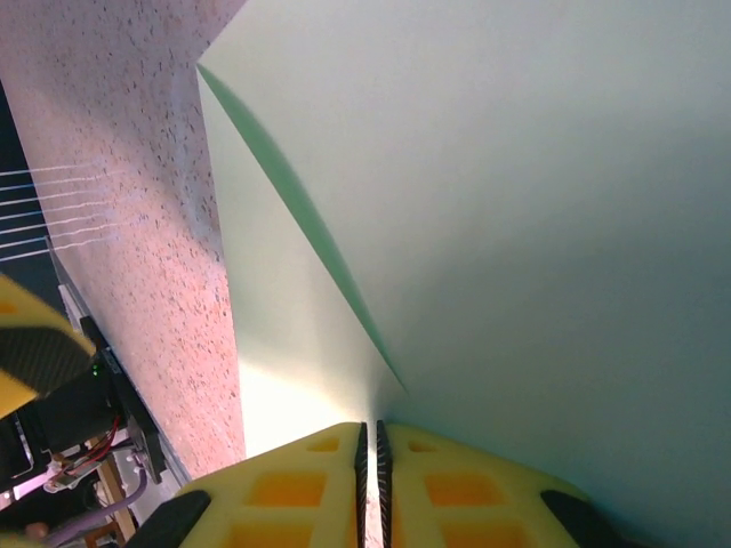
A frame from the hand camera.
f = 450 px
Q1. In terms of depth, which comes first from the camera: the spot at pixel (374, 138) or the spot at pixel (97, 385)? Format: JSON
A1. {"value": "spot at pixel (374, 138)"}

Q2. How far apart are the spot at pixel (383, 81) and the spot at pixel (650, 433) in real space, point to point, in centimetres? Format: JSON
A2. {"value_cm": 6.0}

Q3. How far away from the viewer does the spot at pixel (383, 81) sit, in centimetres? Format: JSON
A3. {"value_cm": 6.9}

